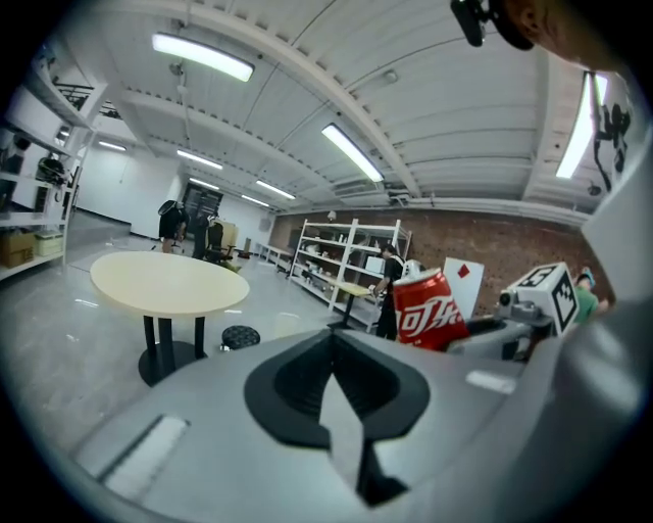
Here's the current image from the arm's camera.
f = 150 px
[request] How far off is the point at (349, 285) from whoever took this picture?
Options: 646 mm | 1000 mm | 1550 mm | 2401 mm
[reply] 2401 mm
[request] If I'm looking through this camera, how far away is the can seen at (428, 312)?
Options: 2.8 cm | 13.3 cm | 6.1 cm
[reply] 13.3 cm
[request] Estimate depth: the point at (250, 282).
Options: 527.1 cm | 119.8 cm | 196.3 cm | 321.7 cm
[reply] 321.7 cm
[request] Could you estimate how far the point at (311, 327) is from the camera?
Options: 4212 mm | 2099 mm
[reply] 2099 mm
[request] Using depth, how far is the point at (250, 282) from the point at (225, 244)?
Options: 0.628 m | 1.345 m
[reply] 1.345 m
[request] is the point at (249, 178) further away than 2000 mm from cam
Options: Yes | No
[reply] Yes
